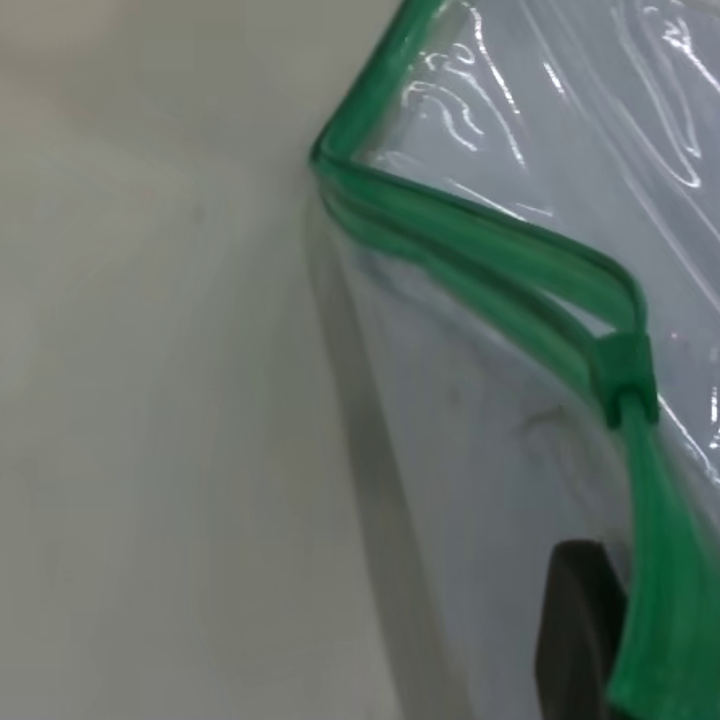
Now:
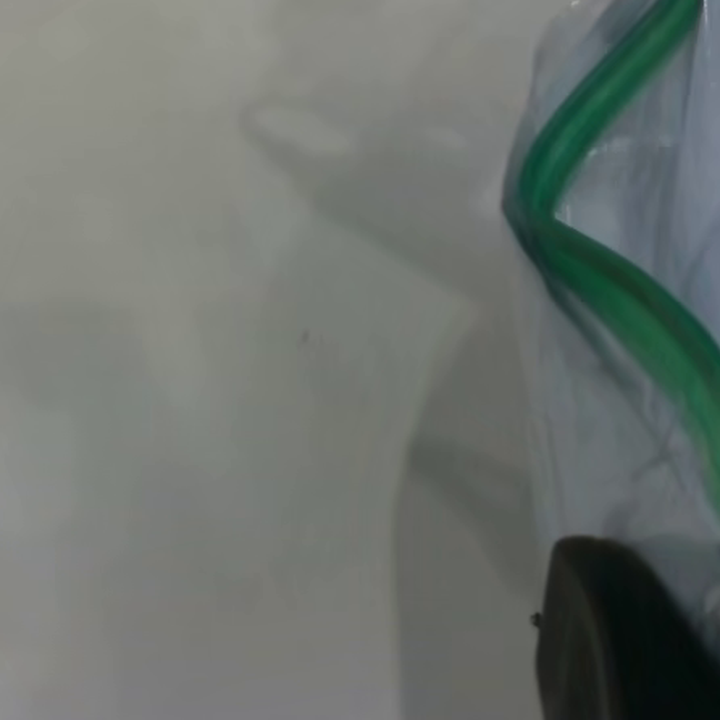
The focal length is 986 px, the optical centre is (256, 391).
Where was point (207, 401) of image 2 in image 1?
[97, 314]
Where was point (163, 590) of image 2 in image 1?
[76, 524]
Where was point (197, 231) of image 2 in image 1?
[61, 124]
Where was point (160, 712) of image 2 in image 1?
[88, 653]
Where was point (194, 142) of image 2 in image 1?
[44, 21]
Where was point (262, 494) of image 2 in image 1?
[168, 407]
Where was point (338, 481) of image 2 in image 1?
[247, 382]
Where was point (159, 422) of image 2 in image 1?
[47, 344]
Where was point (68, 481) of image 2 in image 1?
out of view
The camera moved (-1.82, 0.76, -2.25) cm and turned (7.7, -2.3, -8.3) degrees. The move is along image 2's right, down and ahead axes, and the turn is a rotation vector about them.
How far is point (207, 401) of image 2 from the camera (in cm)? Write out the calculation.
Match in image 1: (97, 314)
Lens distortion: small
With the camera's turn undone = (97, 314) rotated by (-7.7, 2.3, 8.3) degrees = (141, 427)
Disparity in x = 141 − 207 = -66 px
Pixels from centre = 141 − 256 = -115 px
Depth = (focal length × move right − pixels from centre × move ahead) / disparity = (986 × (-1.82) − (-115) × (-2.25)) / (-66) = (-1794.52 − 258.75) / (-66) = -2053.27 / (-66) = 31.1 cm
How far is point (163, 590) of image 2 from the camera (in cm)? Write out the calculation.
Match in image 1: (76, 524)
Lens distortion: small
With the camera's turn undone = (76, 524) rotated by (-7.7, 2.3, 8.3) degrees = (85, 635)
Disparity in x = 85 − 163 = -78 px
Pixels from centre = 85 − 256 = -171 px
Depth = (focal length × move right − pixels from centre × move ahead) / disparity = (986 × (-1.82) − (-171) × (-2.25)) / (-78) = (-1794.52 − 384.75) / (-78) = -2179.27 / (-78) = 27.9 cm
